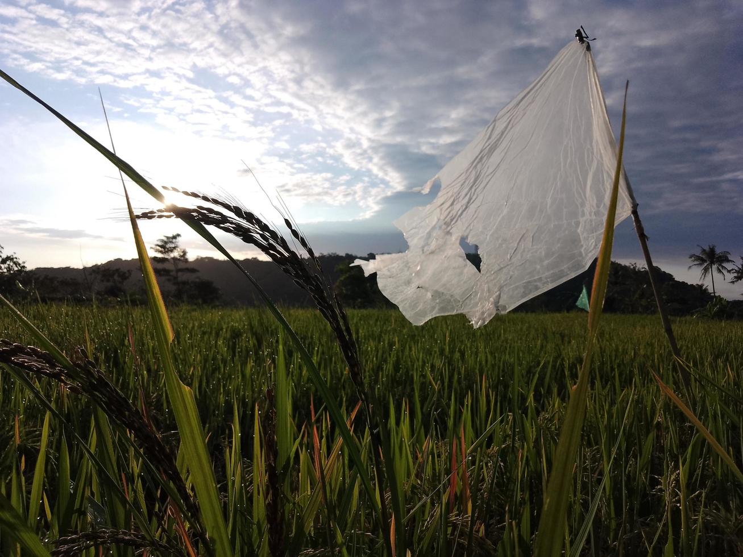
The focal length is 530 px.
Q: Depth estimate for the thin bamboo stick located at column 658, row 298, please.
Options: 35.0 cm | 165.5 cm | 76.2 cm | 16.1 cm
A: 165.5 cm
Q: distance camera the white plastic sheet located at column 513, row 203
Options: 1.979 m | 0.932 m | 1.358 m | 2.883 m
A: 1.979 m
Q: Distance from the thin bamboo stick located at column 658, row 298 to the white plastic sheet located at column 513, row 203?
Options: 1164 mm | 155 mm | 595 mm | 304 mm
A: 595 mm
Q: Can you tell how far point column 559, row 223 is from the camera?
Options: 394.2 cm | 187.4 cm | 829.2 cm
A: 187.4 cm
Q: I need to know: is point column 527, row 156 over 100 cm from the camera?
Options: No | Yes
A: Yes
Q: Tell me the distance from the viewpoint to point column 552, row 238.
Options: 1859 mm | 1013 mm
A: 1859 mm
